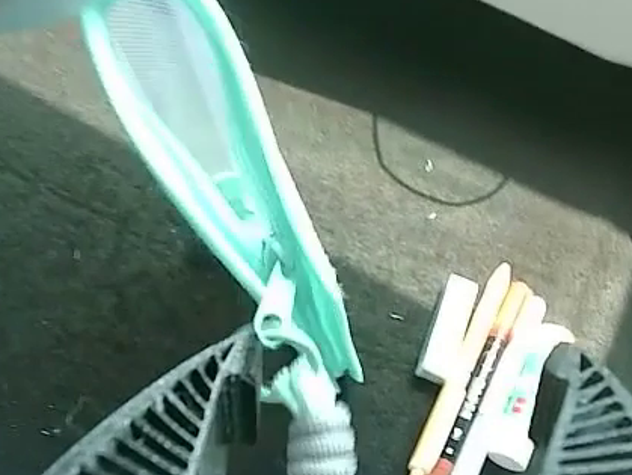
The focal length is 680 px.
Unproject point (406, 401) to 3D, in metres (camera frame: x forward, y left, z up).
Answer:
(0.370, -0.049, -0.088)

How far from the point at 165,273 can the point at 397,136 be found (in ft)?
0.585

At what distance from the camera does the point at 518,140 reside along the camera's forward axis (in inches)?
18.41

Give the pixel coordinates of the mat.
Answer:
[116,392]

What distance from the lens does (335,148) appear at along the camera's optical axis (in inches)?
17.38

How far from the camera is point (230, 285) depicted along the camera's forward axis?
1.262 ft

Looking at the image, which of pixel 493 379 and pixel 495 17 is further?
pixel 495 17

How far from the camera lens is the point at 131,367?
1.156 ft

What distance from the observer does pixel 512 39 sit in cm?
50.9

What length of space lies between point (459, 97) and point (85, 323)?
11.32 inches

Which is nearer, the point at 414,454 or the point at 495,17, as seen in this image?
the point at 414,454

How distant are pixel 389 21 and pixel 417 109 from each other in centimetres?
7.7

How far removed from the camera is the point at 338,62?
0.474 m

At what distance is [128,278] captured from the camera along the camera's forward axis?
0.376m

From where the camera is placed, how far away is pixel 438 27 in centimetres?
50.2

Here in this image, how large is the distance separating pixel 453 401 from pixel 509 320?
0.063 metres

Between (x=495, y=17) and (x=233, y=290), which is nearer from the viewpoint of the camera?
(x=233, y=290)

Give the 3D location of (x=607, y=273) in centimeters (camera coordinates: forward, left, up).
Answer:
(42.9, -17.8, -2.2)
